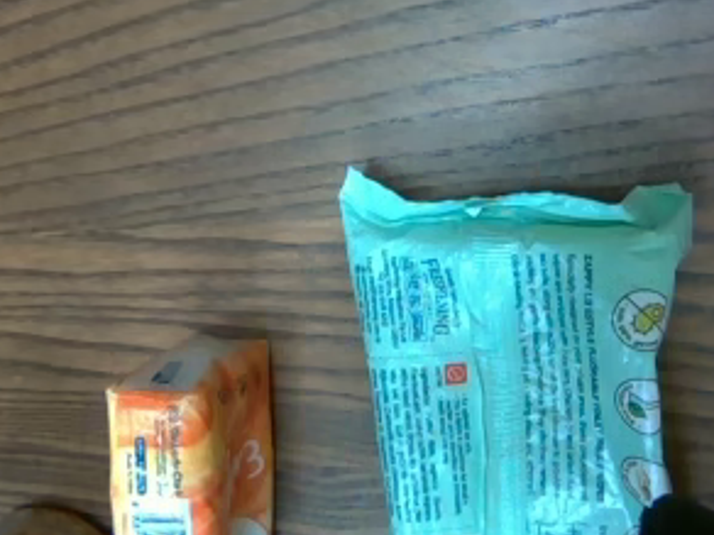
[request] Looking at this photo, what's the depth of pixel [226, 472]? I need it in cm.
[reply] about 20.0 cm
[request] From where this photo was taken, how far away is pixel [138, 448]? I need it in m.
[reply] about 0.185 m
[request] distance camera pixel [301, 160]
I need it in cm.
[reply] about 21.7 cm
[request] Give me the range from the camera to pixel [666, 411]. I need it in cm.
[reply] about 20.6 cm
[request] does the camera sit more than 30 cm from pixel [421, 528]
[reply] no
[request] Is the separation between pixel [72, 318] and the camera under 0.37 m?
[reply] yes
